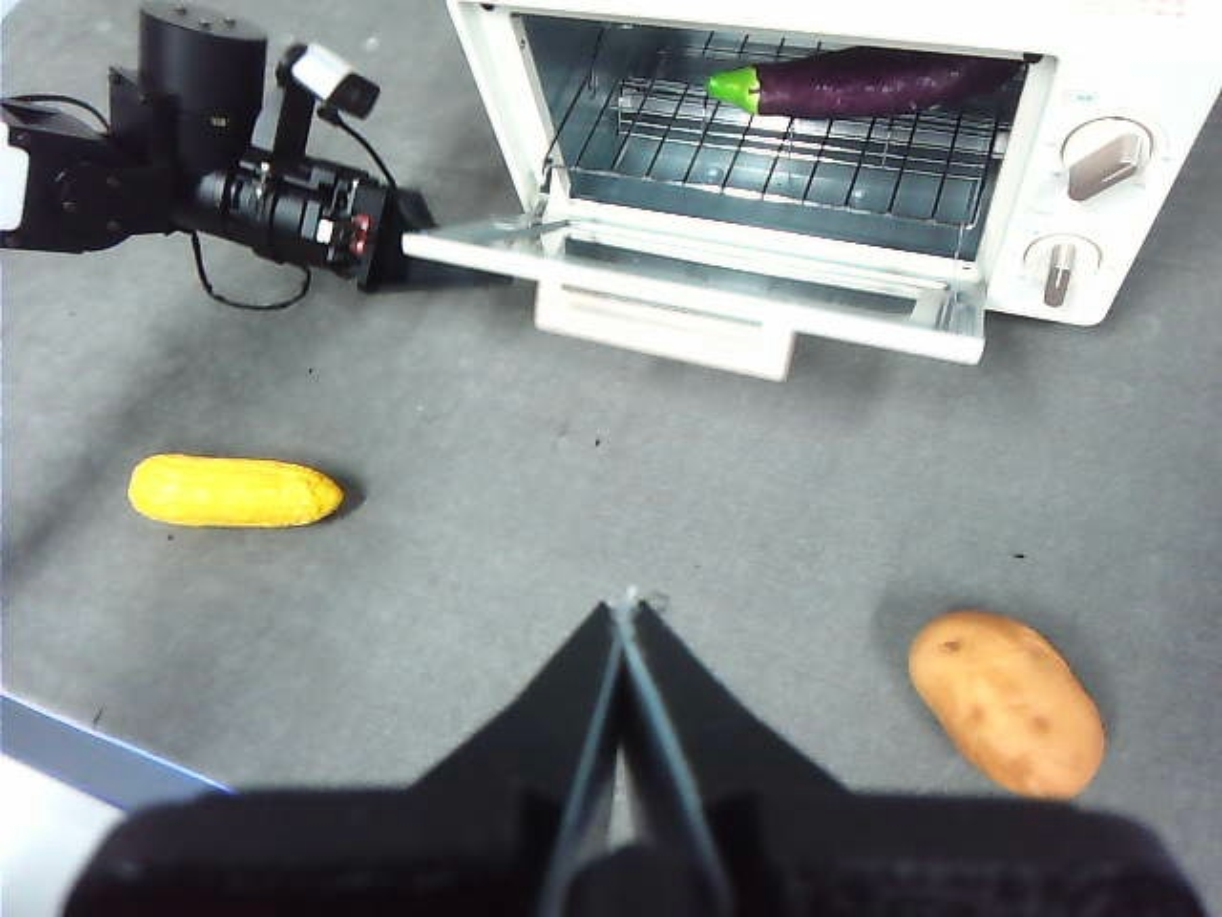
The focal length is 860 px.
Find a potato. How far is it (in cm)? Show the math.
Position in the image: (1007, 702)
Edge pixels: (954, 743), (1066, 663)
Size in pixels = √((1066 - 954)² + (743 - 663)²) = 138 px
True size ≈ 6.2 cm
Depth = focal length · true size / size in pixels = 860 · 6.2 / 138 = 38.6 cm
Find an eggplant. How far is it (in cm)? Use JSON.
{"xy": [869, 81], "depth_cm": 50.2}
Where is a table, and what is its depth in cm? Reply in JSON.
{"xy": [575, 518], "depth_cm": 51.5}
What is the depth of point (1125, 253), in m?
0.436
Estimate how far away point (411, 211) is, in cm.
52.8
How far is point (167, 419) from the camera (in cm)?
59.6
